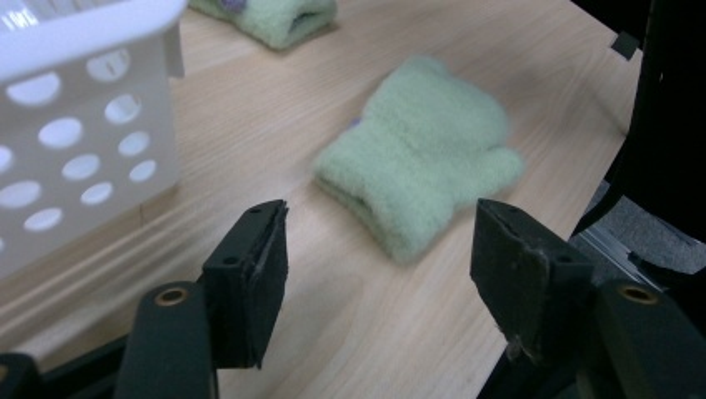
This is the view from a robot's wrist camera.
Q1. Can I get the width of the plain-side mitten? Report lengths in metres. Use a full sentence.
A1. A gripper closing on the plain-side mitten needs an opening of about 0.070 meters.

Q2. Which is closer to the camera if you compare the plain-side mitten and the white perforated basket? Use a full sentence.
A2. Looking at the plain-side mitten and the white perforated basket, the camera sits closer to the white perforated basket.

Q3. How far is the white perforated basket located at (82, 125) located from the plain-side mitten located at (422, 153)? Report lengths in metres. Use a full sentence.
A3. Measured in 3D, the distance from the white perforated basket to the plain-side mitten is 0.127 meters.

